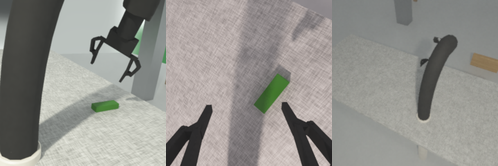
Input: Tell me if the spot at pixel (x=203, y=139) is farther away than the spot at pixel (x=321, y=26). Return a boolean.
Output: true
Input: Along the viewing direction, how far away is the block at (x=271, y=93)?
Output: ~27.5 centimetres
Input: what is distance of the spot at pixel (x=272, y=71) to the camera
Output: ~28.9 centimetres
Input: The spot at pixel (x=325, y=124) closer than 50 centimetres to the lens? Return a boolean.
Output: true
